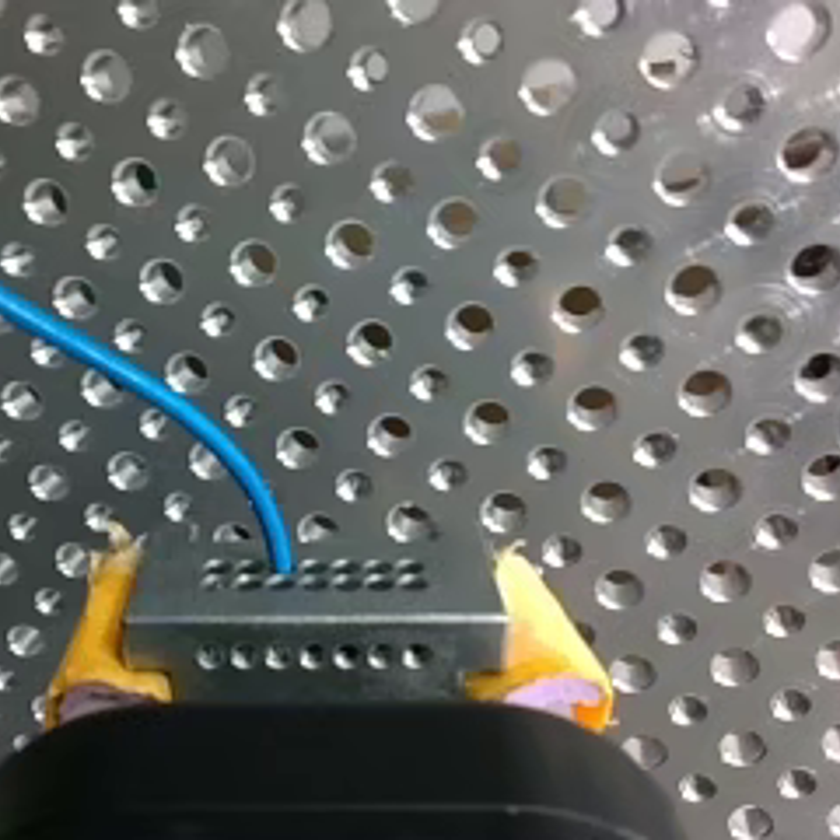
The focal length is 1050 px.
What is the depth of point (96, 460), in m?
0.235
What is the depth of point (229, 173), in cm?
20.6
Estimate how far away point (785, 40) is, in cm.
17.4
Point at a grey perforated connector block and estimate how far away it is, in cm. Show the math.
Position in the image: (369, 628)
Endpoints: (131, 615), (505, 619)
Apparent size = √((505 − 131)² + (619 − 615)²) = 374 px
Physical size ≈ 4.0 cm
Depth = focal length × physical size / apparent size = 1050 × 4.0 / 374 = 11.2 cm
